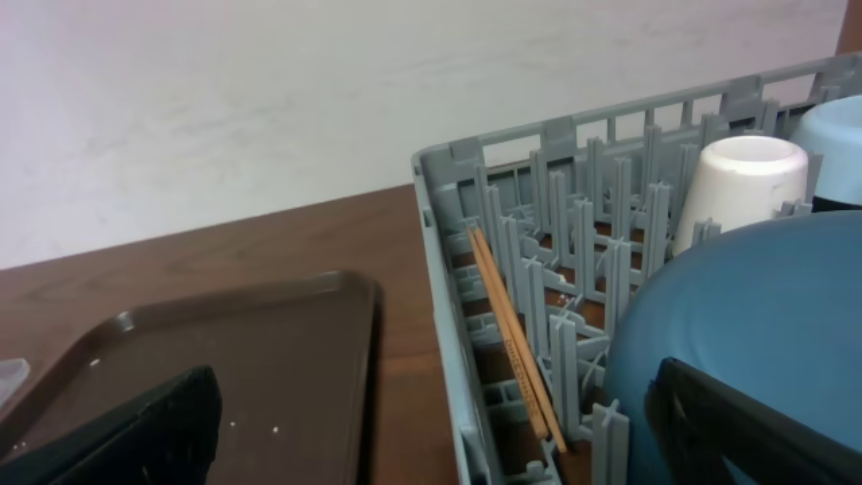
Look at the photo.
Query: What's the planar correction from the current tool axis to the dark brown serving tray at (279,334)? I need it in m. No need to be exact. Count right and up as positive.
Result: [-0.13, -0.17]
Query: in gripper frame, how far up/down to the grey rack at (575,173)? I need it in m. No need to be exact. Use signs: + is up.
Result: -0.05
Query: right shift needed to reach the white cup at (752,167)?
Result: yes
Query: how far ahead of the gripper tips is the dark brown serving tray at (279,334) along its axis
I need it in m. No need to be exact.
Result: 0.25
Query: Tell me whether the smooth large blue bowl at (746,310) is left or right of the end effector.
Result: right
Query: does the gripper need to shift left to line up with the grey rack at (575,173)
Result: no
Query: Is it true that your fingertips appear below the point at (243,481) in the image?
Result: no
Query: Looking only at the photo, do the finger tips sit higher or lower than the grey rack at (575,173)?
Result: lower
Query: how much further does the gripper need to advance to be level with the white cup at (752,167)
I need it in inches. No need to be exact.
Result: 7
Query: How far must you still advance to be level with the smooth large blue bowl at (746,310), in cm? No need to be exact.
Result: 7
